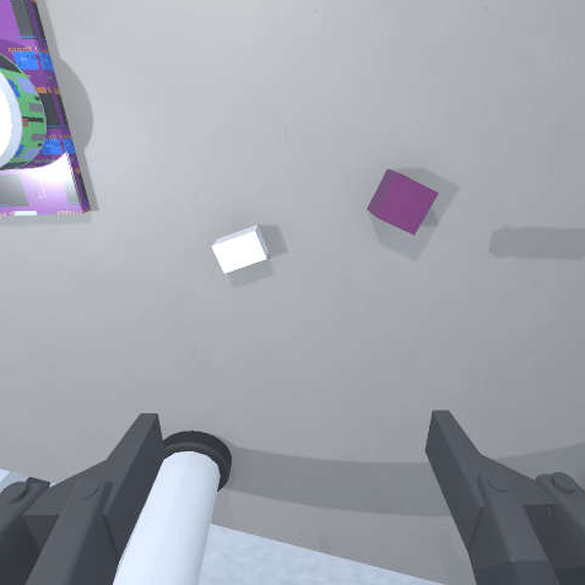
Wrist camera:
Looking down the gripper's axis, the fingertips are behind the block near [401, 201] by 207 mm.
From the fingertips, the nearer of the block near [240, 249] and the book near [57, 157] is the block.
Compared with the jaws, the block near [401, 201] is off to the right.
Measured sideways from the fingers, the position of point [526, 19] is 178 mm right.
